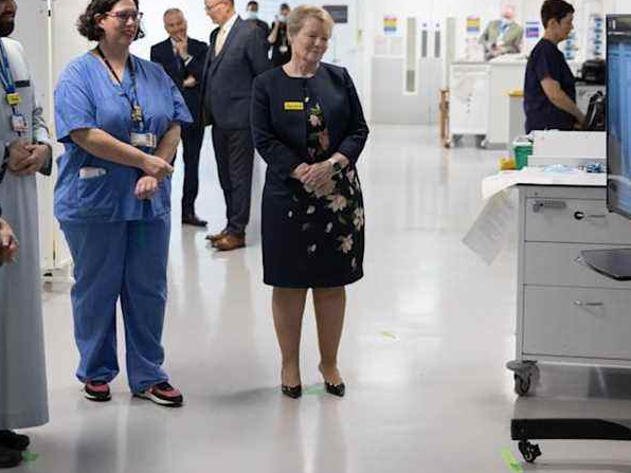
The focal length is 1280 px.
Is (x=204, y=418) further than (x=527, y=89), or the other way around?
(x=527, y=89)

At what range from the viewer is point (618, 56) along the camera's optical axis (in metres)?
3.99

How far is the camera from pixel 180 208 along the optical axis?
985cm

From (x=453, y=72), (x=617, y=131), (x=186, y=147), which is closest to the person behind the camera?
(x=617, y=131)

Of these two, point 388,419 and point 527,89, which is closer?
point 388,419

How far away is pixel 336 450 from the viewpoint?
425 centimetres

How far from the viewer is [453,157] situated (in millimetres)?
14043

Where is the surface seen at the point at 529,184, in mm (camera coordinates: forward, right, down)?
(4809, 800, -194)

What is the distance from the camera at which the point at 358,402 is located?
482cm

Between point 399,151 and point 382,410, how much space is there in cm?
1013

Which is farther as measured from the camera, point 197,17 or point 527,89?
point 197,17

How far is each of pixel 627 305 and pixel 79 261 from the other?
203 cm

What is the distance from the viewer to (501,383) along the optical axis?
5.10m

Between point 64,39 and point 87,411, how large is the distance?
260cm

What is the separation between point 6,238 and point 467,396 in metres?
2.25

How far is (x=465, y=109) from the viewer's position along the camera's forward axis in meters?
15.2

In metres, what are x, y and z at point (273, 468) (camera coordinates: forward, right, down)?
(4.08, -0.13, 0.74)

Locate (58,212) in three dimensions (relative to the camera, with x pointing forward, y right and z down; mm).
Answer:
(4597, -929, -88)

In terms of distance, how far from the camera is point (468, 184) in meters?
11.5

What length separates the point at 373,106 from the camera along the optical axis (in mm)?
19747

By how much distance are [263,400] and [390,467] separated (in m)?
0.86

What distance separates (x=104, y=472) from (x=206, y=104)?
15.0 feet

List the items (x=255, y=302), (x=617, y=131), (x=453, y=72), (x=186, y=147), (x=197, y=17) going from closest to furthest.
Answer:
1. (x=617, y=131)
2. (x=255, y=302)
3. (x=186, y=147)
4. (x=453, y=72)
5. (x=197, y=17)
